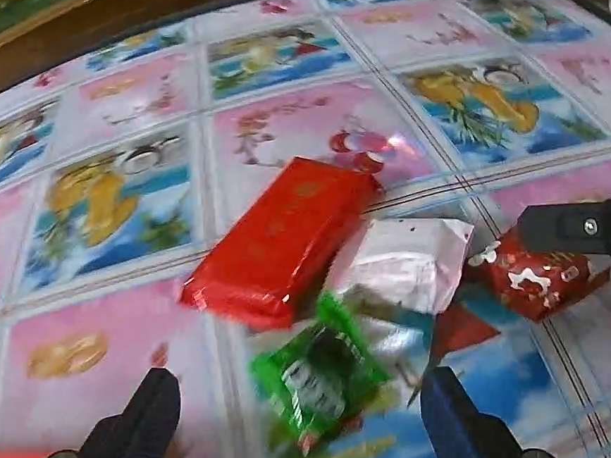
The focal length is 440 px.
To be horizontally centred in the photo, the white packet seen at x=409, y=264 would need to move left.
The white packet seen at x=409, y=264 is the target; the vertical direction the green snack packet seen at x=322, y=375 needs to travel in the image is up.
